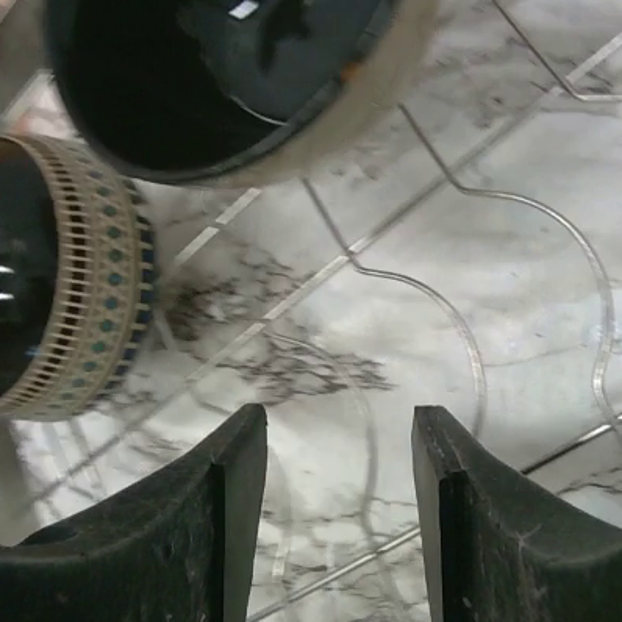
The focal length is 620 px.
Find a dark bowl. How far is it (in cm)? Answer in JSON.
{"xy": [10, 247], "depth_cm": 19.4}
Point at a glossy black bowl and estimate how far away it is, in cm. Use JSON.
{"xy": [169, 28], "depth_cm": 18.1}
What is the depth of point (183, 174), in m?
0.14
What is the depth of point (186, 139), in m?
0.16
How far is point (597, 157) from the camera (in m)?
0.20
